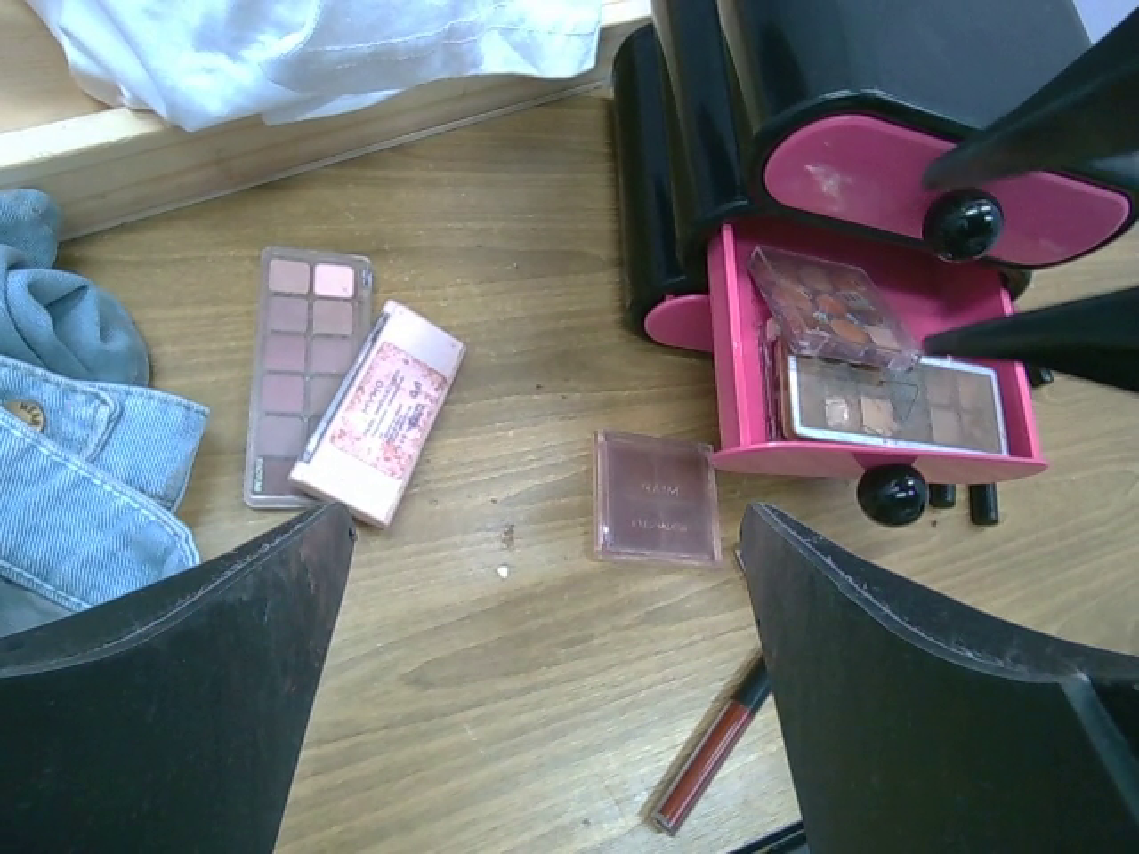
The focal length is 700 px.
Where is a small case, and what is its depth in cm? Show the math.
Location: (654, 484)
Edges: (657, 438), (657, 559)
Span in pixels = 559 - 438 = 121 px
True span: about 6.5 cm
Depth = focal length * true span / span in pixels = 700 * 6.5 / 121 = 37.6 cm
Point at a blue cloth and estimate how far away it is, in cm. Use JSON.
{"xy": [64, 328], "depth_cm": 26.8}
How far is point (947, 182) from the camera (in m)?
0.248
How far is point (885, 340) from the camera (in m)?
0.322
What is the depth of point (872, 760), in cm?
8.6
